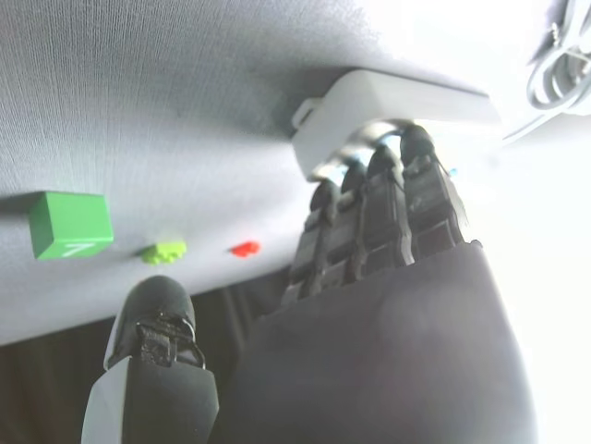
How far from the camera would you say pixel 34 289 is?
0.292 metres

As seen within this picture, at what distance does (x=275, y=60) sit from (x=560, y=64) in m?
0.258

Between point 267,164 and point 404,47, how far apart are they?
0.394 feet

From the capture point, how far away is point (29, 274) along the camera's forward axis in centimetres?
25.0

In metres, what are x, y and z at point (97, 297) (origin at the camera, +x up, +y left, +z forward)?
(-0.086, 0.307, 0.424)

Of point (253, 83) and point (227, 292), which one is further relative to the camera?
point (227, 292)

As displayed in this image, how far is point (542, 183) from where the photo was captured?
0.525 m

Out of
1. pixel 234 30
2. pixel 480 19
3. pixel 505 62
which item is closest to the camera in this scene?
pixel 234 30

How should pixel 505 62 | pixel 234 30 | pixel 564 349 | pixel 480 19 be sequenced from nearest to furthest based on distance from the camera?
1. pixel 234 30
2. pixel 480 19
3. pixel 505 62
4. pixel 564 349

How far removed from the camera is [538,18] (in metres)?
0.192

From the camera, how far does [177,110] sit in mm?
145

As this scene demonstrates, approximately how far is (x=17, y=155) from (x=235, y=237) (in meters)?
0.272

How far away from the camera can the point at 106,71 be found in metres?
0.111

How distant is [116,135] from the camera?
14.3 centimetres

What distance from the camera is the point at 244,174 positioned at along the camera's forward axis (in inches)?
9.28

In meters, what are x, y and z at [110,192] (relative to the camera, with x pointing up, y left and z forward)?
(0.027, 0.126, 0.186)

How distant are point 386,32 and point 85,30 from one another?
0.129m

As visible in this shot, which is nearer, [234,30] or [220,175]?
[234,30]

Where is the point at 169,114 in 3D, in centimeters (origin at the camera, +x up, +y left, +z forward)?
(5.8, 7.0, 14.5)

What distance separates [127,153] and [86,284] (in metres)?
0.265

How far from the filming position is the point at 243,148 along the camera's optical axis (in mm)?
201

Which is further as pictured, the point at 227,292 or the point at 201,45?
the point at 227,292
